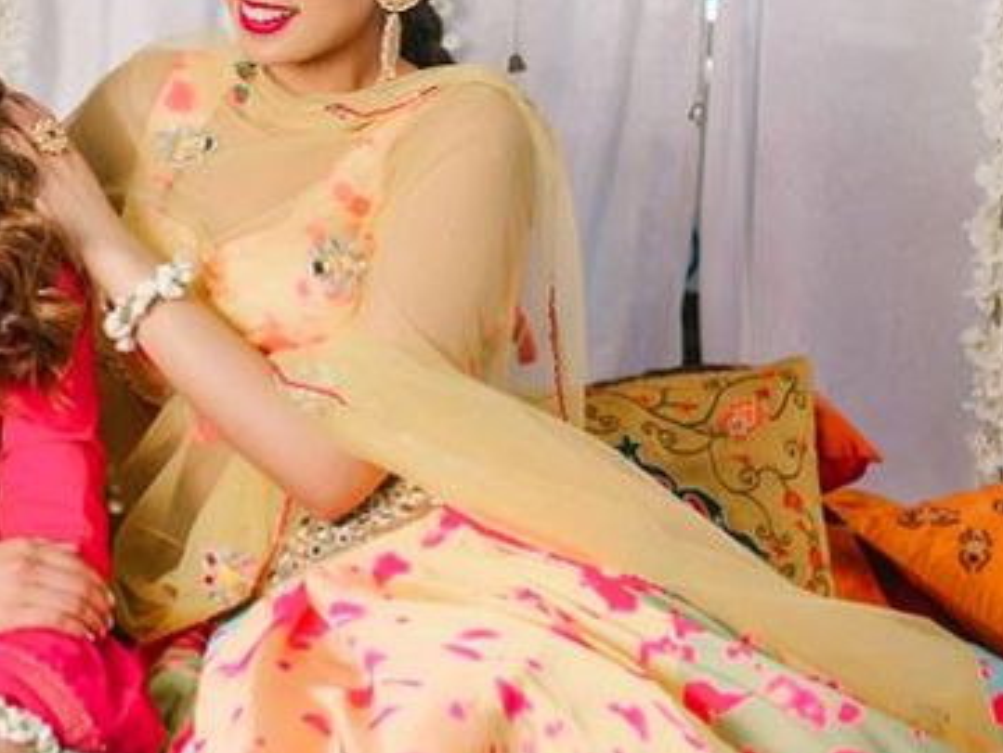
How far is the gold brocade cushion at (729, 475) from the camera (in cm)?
379.7
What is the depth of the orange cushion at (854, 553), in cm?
390.6
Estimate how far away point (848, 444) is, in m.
4.08
